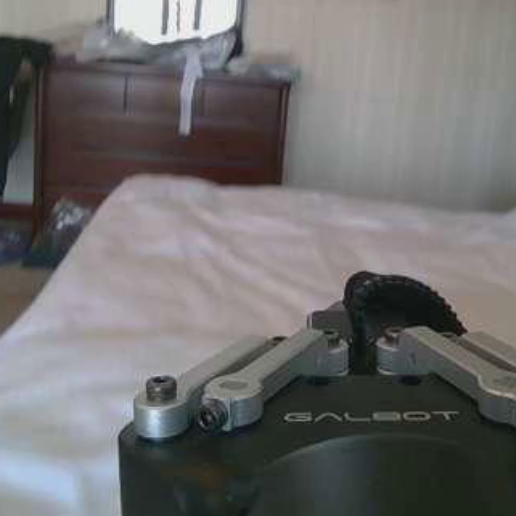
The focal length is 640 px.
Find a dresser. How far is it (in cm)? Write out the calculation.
Location: (110, 114)
Edge pixels: (39, 136), (283, 148)
Size in pixels = sqrt((283 - 39)**2 + (148 - 136)**2) = 244 px
Actual size ~ 113.4 cm
Distance = focal length * actual size / size in pixels = 640 * 113.4 / 244 = 297.4 cm
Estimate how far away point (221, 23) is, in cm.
335.4
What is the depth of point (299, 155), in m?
3.573
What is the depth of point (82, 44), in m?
2.901
